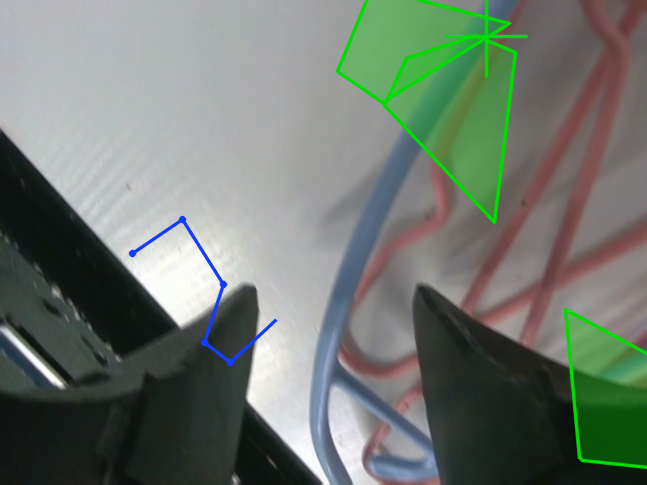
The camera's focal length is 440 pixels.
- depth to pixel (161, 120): 16 cm
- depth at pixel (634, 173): 12 cm
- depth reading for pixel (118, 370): 8 cm
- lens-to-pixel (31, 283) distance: 21 cm
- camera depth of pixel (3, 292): 22 cm
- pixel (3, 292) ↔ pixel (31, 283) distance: 2 cm
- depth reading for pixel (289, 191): 16 cm
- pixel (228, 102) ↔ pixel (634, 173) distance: 13 cm
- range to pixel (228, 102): 15 cm
